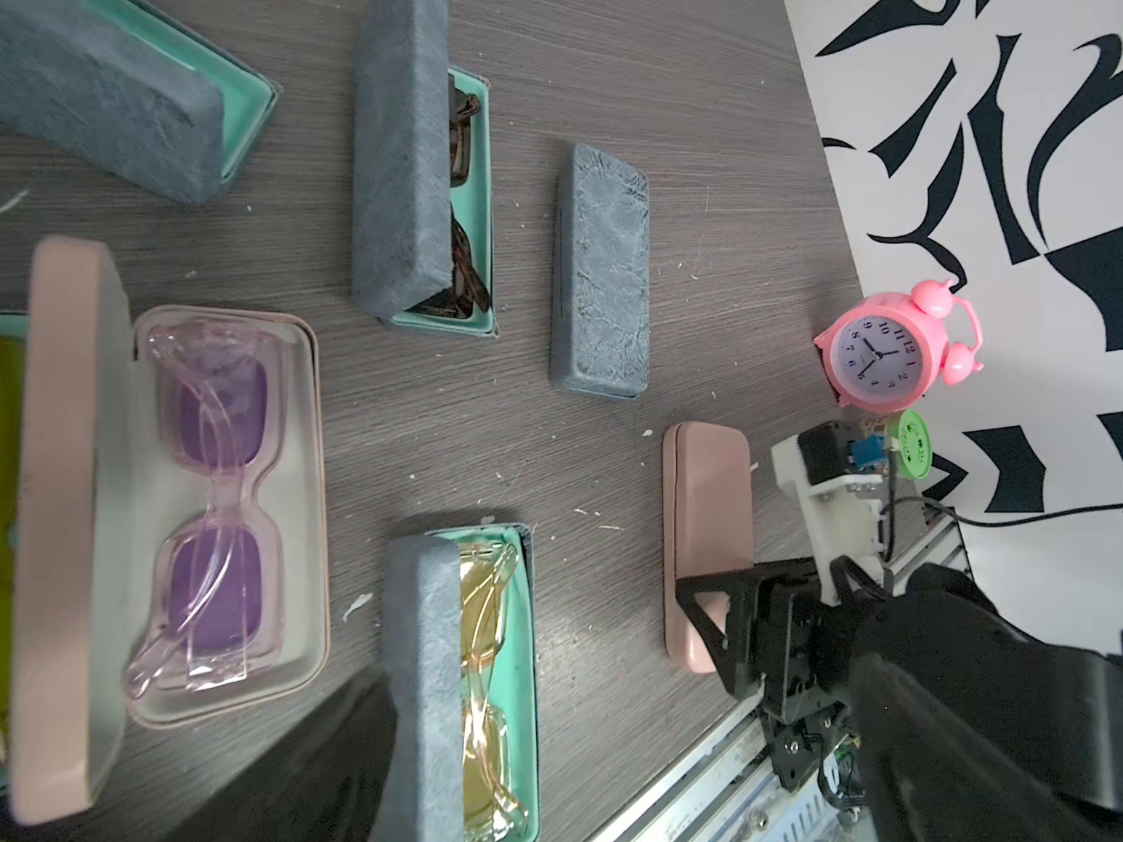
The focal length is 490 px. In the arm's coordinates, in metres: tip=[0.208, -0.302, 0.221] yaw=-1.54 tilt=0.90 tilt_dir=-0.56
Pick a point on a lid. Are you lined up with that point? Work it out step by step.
Lid: at (73, 637)
Where the gripper would land if lowered straight down: (438, 621)
Error right in the picture ≈ -0.102 m
Error up in the picture ≈ 0.003 m
Picture right, in the arm's axes = (cos(yaw), sin(yaw)) = (cos(-1.54), sin(-1.54)) = (0.031, -1.000)
Picture up, in the arm's axes = (-sin(yaw), cos(yaw)) = (1.000, 0.031)
Move = error right × picture right + error up × picture up = -0.102 × (0.031, -1.000) + 0.003 × (1.000, 0.031) = (0.000, 0.102) m
Target = tip + move = (0.208, -0.302) + (0.000, 0.102) = (0.208, -0.200) m
Length of the move = √(0.000² + 0.102²) = 0.102 m
Lined up (within 0.02 m)? 0.102 ≥ 0.02, so no
